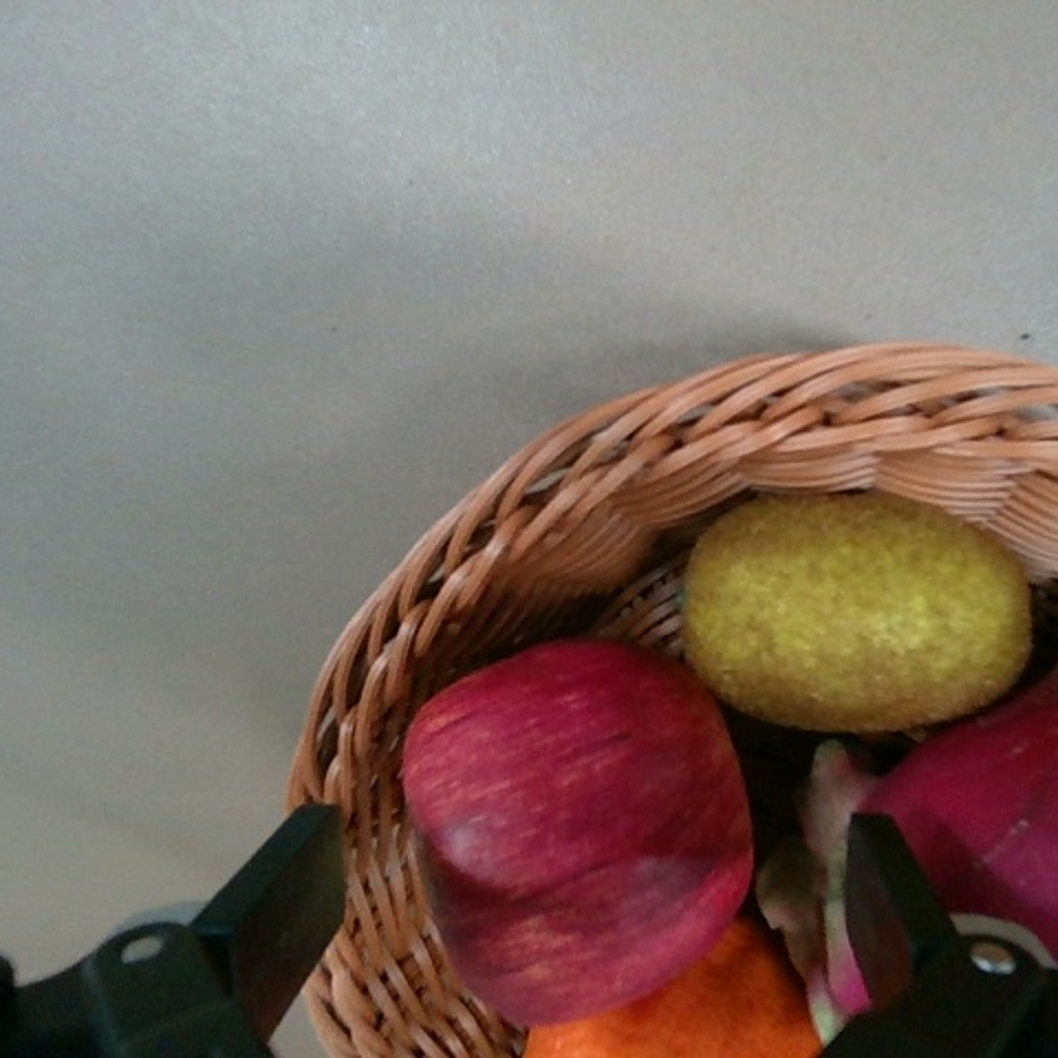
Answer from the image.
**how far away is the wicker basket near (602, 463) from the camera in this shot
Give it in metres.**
0.154

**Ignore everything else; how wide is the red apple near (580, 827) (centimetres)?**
6.1

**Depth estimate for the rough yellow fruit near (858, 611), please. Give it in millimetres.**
149

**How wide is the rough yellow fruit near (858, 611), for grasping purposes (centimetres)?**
4.5

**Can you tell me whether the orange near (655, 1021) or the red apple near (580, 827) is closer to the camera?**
red apple

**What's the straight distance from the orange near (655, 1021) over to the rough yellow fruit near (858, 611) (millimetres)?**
96

